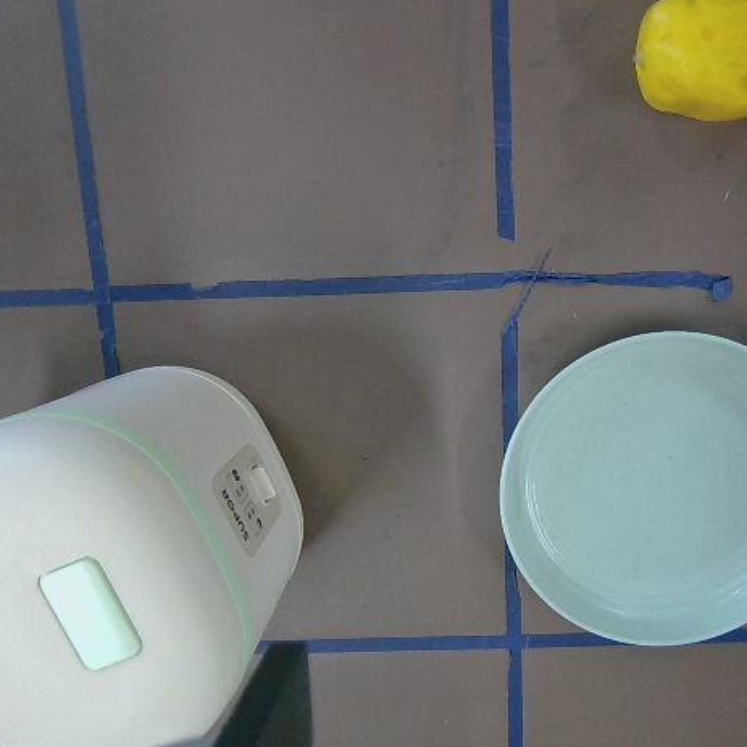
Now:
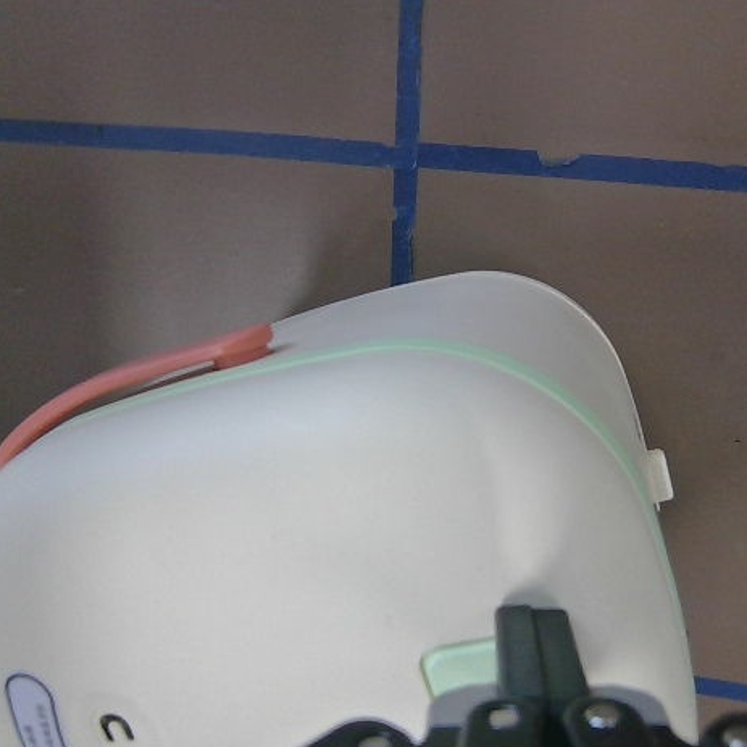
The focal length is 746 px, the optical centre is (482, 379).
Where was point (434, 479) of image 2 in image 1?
[35, 482]
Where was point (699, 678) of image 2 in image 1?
[376, 637]
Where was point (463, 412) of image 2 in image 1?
[52, 445]
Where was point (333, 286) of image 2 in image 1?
[65, 390]
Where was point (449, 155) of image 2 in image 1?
[131, 292]
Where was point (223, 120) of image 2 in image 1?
out of view
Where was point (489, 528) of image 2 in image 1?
[68, 504]
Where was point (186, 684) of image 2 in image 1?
out of view
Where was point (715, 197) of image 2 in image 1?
[310, 300]
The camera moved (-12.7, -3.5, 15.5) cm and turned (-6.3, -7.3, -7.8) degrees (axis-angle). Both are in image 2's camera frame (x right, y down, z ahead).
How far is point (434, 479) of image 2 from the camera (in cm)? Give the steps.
Same point in image 1: (35, 482)
Lens distortion: small
Corrected for the turn = (35, 482) rotated by (6.3, 7.3, 7.8) degrees = (154, 345)
Shift in x = 154 - 434 = -280 px
Pixels from centre = 154 - 482 = -328 px
Depth = (focal length × move right - pixels from centre × move ahead) / shift = (746 × (-12.7) - (-328) × 15.5) / (-280) = (-9474.2 - (-5084)) / (-280) = -4390.2 / (-280) = 15.7 cm
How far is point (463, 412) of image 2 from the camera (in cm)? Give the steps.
Same point in image 1: (52, 445)
Lens distortion: small
Corrected for the turn = (52, 445) rotated by (6.3, 7.3, 7.8) degrees = (171, 312)
Shift in x = 171 - 463 = -292 px
Pixels from centre = 171 - 482 = -311 px
Depth = (focal length × move right - pixels from centre × move ahead) / shift = (746 × (-12.7) - (-311) × 15.5) / (-292) = (-9474.2 - (-4820.5)) / (-292) = -4653.7 / (-292) = 15.9 cm
